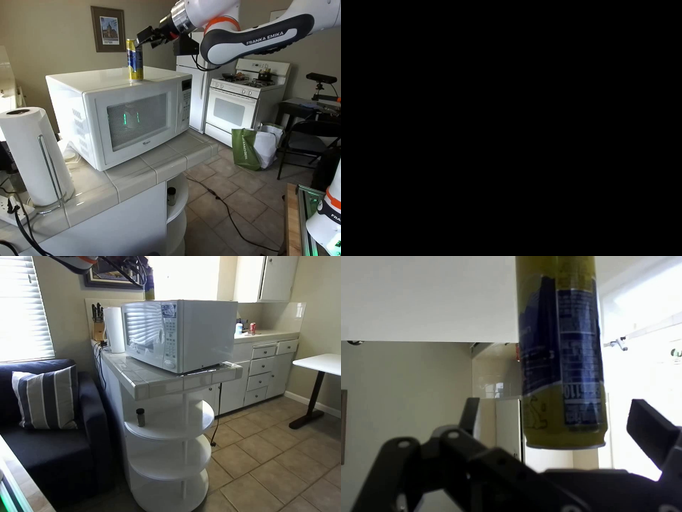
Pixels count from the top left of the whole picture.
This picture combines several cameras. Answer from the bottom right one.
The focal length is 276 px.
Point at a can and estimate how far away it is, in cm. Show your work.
Pixel: (561, 346)
Opposite edges: (519, 346), (600, 343)
Apparent size = sqrt((600 - 519)^2 + (346 - 343)^2) = 81 px
Actual size: about 5.3 cm
Distance = focal length * actual size / apparent size = 276 * 5.3 / 81 = 18.1 cm
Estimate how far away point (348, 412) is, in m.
2.291
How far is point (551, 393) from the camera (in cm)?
16.9
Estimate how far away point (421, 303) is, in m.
0.317
